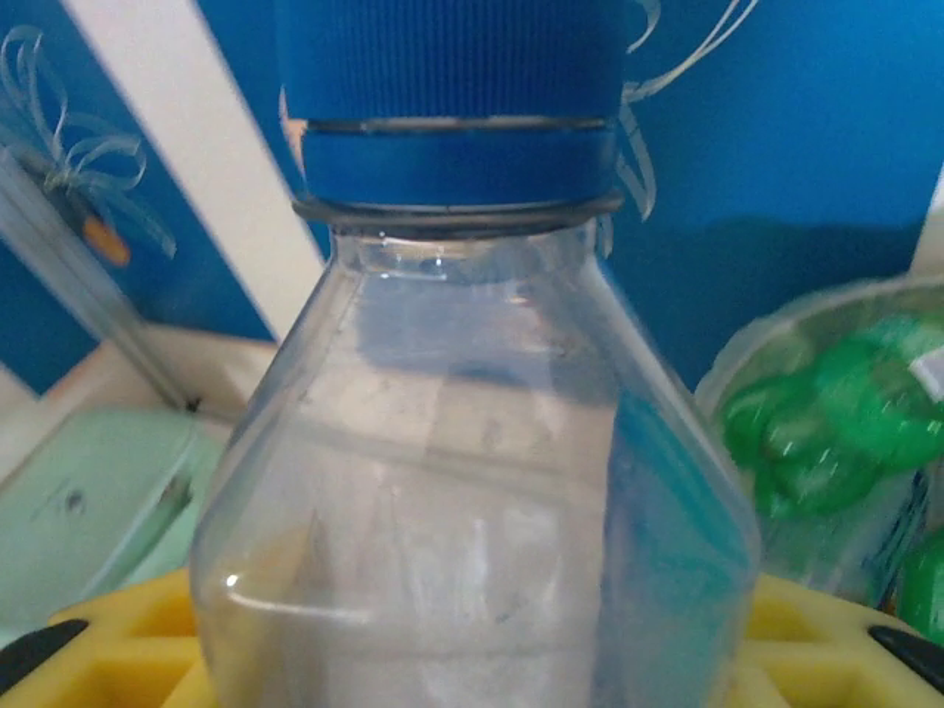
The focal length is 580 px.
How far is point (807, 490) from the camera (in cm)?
22.8
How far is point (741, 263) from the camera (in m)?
0.34
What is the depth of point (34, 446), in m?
0.69
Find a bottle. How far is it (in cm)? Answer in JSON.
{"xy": [828, 428], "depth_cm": 23.2}
